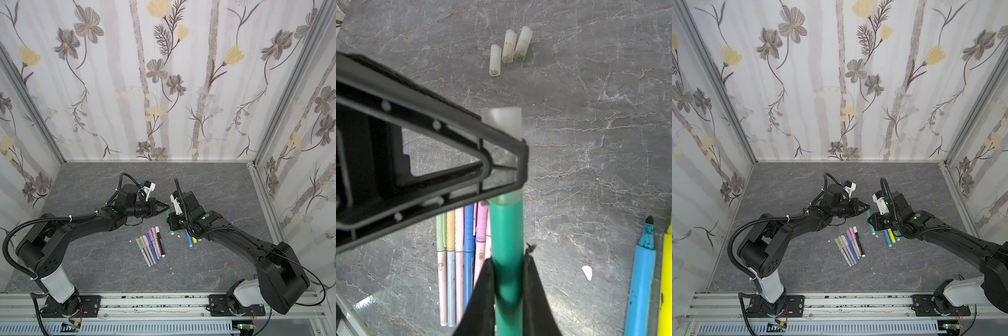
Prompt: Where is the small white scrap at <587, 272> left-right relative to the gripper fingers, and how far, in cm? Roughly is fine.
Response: right 8 cm

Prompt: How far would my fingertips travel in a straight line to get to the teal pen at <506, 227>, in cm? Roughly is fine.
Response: about 3 cm

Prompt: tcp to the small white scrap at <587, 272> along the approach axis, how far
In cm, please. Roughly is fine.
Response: about 6 cm

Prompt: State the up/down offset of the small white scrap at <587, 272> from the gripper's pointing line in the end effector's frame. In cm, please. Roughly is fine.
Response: down 9 cm

